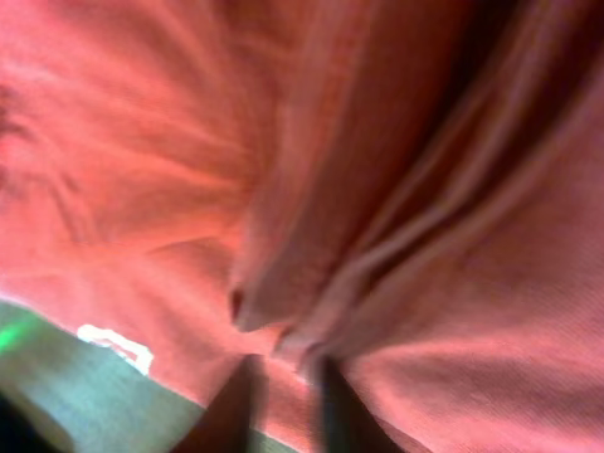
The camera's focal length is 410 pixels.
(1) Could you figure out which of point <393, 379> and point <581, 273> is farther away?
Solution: point <393, 379>
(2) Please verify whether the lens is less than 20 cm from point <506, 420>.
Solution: yes
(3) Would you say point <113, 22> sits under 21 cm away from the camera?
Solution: yes
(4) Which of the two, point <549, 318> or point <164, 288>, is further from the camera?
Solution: point <164, 288>
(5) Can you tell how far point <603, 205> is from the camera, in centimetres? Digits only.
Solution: 7.7
